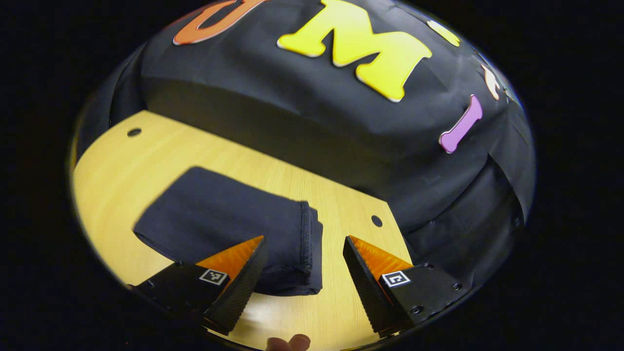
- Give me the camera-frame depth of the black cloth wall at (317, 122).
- The depth of the black cloth wall at (317, 122) is 0.344 metres.
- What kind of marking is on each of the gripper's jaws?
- Each jaw has a small black and white square marker on it.
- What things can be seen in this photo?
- A folded dark cloth, a pale wooden table, two black and orange gripper jaws, black fabric, colourful letters and part of a fingertip or two at the bottom edge.
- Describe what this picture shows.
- A wide-angle view shows an open gripper over a folded dark cloth on a light wooden surface, with colourful letters on black fabric behind it.
